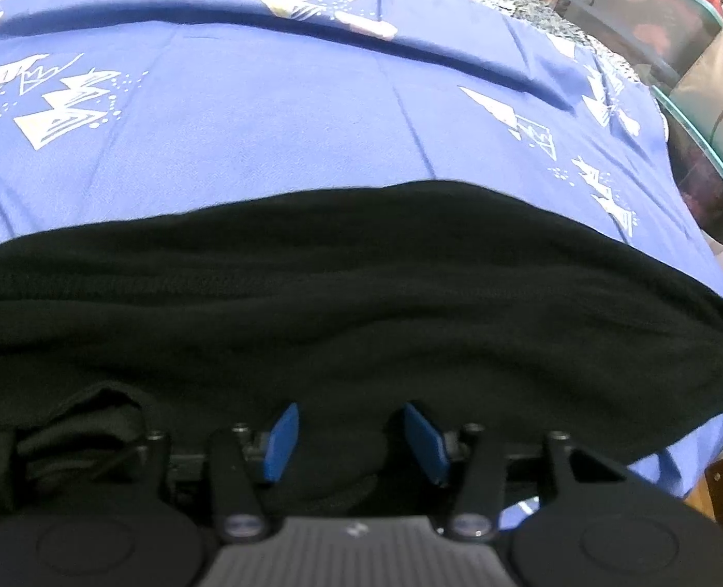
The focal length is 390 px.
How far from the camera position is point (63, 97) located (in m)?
0.23

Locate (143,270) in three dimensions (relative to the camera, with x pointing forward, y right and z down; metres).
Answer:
(0.149, -0.094, -0.011)

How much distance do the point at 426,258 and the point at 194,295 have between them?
0.11 m

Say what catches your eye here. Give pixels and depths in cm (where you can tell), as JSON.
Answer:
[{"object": "blue patterned sheet", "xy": [254, 120], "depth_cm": 28.4}, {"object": "black pants", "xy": [327, 296]}, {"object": "glass-edged table", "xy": [699, 144]}]

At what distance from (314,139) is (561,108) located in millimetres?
517

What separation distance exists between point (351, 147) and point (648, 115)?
2.569 ft

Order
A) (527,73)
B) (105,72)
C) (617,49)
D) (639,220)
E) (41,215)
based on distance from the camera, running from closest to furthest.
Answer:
(41,215) → (105,72) → (639,220) → (527,73) → (617,49)

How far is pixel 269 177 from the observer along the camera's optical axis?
0.25 meters

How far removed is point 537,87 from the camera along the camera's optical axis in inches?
20.78

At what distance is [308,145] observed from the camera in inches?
11.26

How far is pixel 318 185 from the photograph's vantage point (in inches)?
10.30

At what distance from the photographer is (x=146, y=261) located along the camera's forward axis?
151mm

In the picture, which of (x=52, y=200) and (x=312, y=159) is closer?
(x=52, y=200)

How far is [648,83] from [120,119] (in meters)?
1.12

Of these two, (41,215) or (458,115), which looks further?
(458,115)

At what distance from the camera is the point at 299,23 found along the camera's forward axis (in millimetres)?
408

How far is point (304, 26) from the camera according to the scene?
412mm

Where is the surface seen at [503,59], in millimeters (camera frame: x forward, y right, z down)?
(499, 222, -372)
